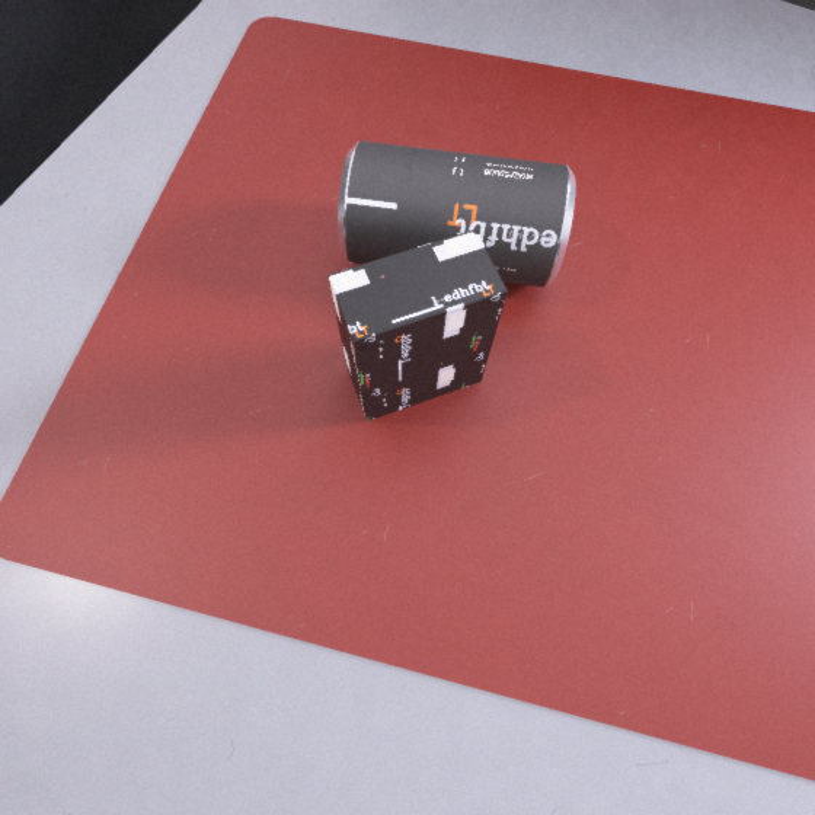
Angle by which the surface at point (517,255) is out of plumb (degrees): 20
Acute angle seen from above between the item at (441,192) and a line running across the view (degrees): 9
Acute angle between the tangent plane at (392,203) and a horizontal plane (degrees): 36
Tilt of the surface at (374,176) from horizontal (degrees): 15
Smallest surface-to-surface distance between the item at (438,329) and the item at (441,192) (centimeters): 2.3
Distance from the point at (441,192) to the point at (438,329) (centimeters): 9.0
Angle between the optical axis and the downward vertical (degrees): 22
